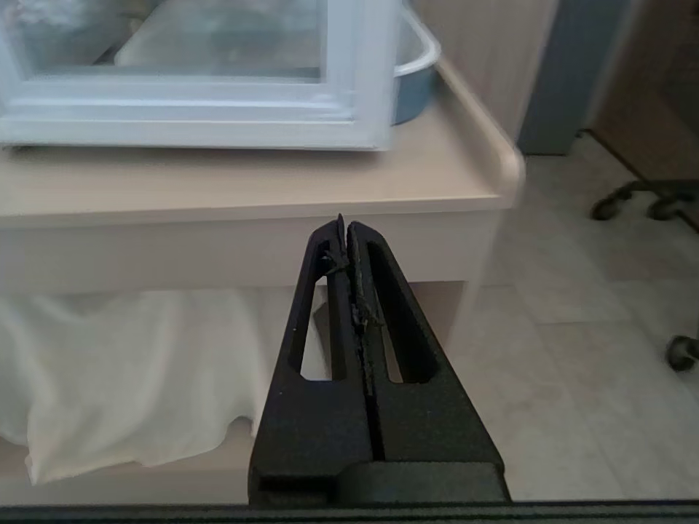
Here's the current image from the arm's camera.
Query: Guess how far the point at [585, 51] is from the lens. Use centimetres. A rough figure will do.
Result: Roughly 195 cm.
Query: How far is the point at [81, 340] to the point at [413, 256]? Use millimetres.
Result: About 464 mm apart.
